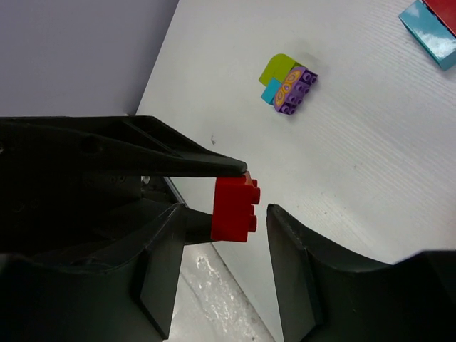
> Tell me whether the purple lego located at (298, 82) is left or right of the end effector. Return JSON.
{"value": "right"}
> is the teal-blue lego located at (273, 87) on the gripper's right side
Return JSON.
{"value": true}
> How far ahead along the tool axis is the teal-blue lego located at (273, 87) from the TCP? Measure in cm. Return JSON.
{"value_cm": 24.5}
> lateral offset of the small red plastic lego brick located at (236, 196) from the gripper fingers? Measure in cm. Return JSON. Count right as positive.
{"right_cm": 0.6}
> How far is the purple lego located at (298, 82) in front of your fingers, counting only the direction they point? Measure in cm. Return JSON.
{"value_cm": 22.9}
